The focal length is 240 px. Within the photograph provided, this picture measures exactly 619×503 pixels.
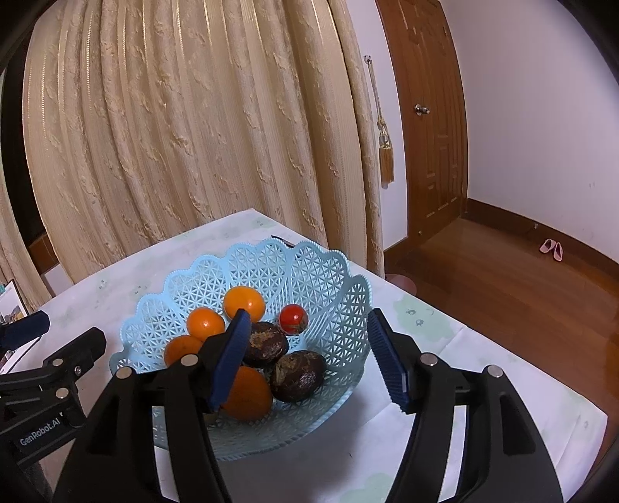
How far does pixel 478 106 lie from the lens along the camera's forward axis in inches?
51.54

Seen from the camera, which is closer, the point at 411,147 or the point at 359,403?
the point at 359,403

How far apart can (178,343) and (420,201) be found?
1560 millimetres

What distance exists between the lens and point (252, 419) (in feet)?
0.396

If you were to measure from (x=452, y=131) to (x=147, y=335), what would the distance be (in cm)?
203.0

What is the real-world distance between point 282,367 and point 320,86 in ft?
2.694

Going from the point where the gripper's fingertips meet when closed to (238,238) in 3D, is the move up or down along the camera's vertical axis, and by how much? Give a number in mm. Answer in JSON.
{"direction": "up", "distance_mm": 63}

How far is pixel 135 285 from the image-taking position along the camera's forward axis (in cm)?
33.0

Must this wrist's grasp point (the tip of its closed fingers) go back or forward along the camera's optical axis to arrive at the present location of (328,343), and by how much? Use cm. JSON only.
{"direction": "forward", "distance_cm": 4.5}

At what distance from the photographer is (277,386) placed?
13.2 centimetres

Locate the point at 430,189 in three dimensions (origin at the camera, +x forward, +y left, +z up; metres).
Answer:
(1.431, -0.845, 0.443)

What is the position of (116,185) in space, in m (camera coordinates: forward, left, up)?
(0.529, 0.575, 0.206)

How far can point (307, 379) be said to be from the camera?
0.131 m

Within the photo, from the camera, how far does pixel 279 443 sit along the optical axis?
3.02 inches

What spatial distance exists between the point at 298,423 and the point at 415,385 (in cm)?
7.0

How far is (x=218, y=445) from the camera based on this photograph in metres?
0.089

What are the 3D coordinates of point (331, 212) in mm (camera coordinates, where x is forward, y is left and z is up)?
(882, -94, 154)

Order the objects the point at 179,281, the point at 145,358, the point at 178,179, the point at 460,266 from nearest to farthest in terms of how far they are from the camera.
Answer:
the point at 145,358, the point at 179,281, the point at 178,179, the point at 460,266

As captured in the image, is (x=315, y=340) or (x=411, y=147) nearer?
(x=315, y=340)

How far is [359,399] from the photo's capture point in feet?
0.455

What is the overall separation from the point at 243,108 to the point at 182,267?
51.3 cm

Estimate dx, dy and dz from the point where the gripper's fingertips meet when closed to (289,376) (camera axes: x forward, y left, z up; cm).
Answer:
(0.5, 1.2, -4.0)

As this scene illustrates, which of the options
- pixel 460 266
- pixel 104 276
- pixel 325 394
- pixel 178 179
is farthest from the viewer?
pixel 460 266

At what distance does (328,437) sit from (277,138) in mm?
774

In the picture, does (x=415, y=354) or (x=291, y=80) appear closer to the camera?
(x=415, y=354)

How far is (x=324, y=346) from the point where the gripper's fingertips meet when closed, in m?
0.058

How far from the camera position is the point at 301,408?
0.123 m
